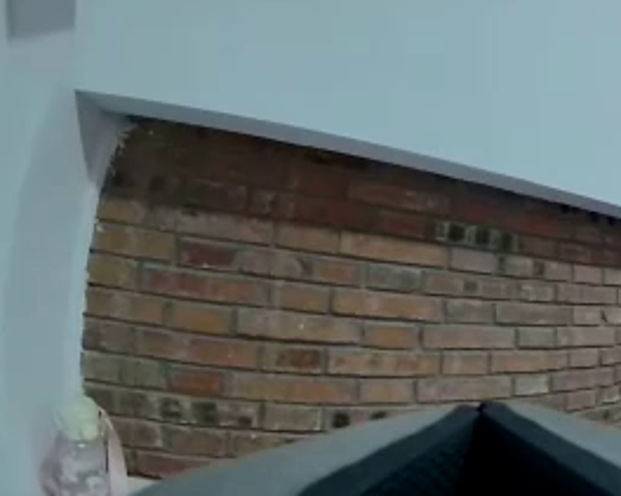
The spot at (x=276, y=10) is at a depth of 61.2 centimeters.
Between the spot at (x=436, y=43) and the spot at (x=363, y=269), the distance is 48.3 centimeters.
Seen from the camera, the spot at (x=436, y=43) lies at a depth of 62.3 centimeters.
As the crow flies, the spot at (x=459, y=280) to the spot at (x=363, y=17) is 58.2 centimeters.
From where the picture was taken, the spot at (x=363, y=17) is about 62.0 centimeters away.
